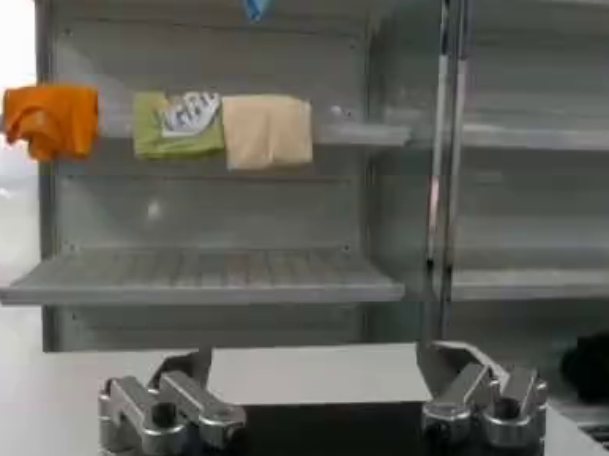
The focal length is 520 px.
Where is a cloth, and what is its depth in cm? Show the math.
Position in the image: (265, 120)
Endpoints: (225, 133), (311, 129)
Size in the image = √((311 − 225)² + (133 − 129)²) = 86 px
Physical size ≈ 18.8 cm
Depth = focal length × physical size ÷ size in the image = 520 × 18.8 ÷ 86 = 113.7 cm
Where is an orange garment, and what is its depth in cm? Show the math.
Position in the image: (49, 112)
Endpoints: (3, 123), (97, 123)
Size in the image = 97 − 3 = 94 px
Physical size ≈ 18.6 cm
Depth = focal length × physical size ÷ size in the image = 520 × 18.6 ÷ 94 = 102.9 cm
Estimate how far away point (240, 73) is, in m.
1.503
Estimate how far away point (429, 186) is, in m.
1.107
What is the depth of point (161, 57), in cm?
146.8
